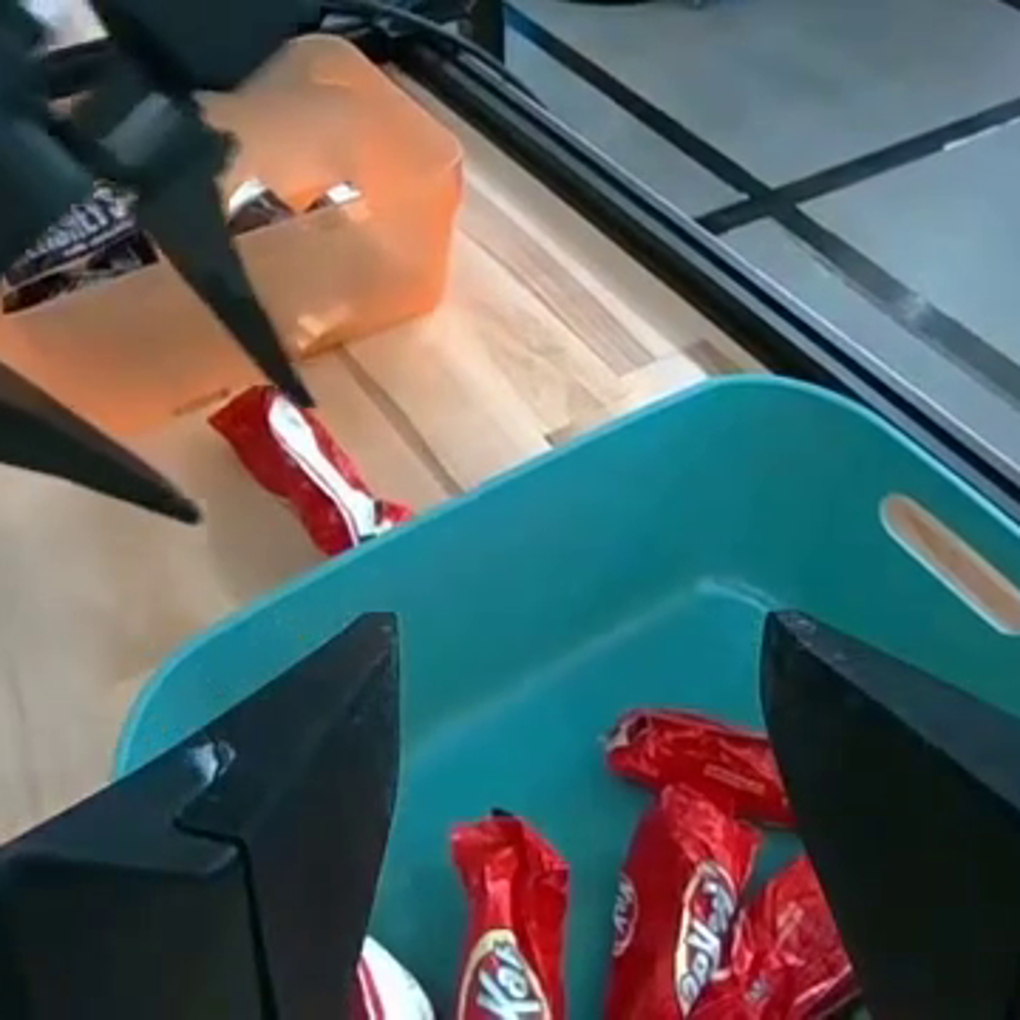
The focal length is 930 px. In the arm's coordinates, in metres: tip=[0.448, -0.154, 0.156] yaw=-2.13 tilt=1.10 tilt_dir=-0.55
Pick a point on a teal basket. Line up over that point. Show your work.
Teal basket: at (752, 539)
Where the gripper would land: (574, 987)
Error right in the image ≈ 0.058 m
Error up in the image ≈ 0.124 m
Image right, in the arm's axes = (cos(yaw), sin(yaw)) = (cos(-2.13), sin(-2.13)) = (-0.531, -0.848)
Image up, in the arm's axes = (-sin(yaw), cos(yaw)) = (0.848, -0.531)
Move = error right × image right + error up × image up = 0.058 × (-0.531, -0.848) + 0.124 × (0.848, -0.531) = (0.074, -0.115) m
New position = tip + move = (0.448, -0.154) + (0.074, -0.115) = (0.522, -0.269) m
Distance to move = √(0.074² + (-0.115)²) = 0.137 m
Lined up to begin with (within 0.02 m)? 0.137 ≥ 0.02, so no
